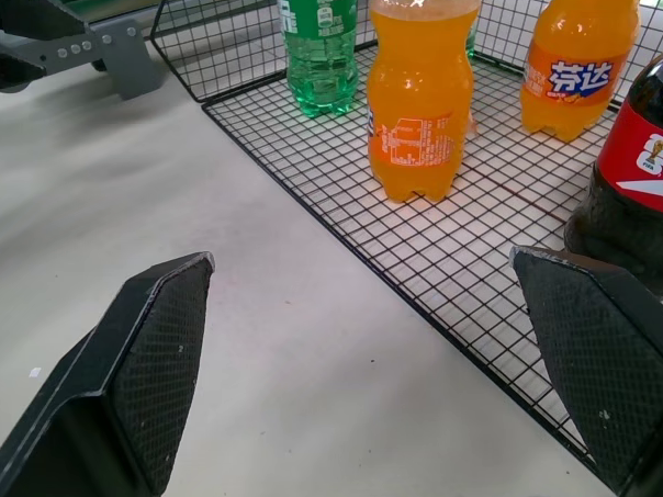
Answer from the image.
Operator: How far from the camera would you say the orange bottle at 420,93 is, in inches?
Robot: 10.0 inches
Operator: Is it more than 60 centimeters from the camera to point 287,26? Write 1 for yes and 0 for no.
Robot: 0
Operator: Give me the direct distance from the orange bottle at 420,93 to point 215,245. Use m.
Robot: 0.158 meters
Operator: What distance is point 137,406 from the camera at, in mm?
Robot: 63 millimeters
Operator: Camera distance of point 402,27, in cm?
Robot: 23.2 centimeters
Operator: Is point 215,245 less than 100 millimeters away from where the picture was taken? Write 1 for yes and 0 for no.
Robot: 0
